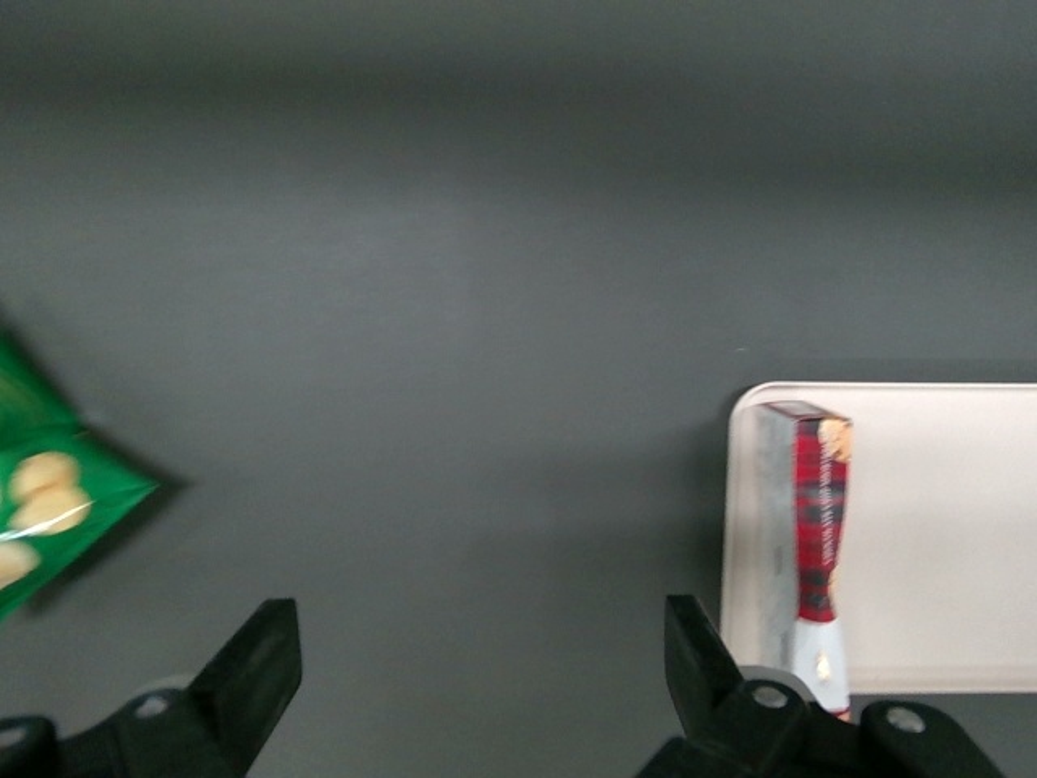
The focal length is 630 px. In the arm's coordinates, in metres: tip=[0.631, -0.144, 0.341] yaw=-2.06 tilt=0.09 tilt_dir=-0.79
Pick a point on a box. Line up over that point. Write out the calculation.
Box: at (819, 535)
Going straight down, the gripper lands at: (494, 429)
Error right in the image: about 0.215 m
Error up in the image: about -0.062 m
Image right, in the arm's axes = (cos(yaw), sin(yaw)) = (cos(-2.06), sin(-2.06)) = (-0.470, -0.883)
Image up, in the arm's axes = (-sin(yaw), cos(yaw)) = (0.883, -0.470)
Move = error right * image right + error up * image up = 0.215 * (-0.470, -0.883) + (-0.062) * (0.883, -0.470) = (-0.156, -0.161) m
New position = tip + move = (0.631, -0.144) + (-0.156, -0.161) = (0.475, -0.305) m
Length of the move = sqrt((-0.156)^2 + (-0.161)^2) = 0.224 m
Lined up before the move (within 0.02 m)? 0.224 >= 0.02, so no
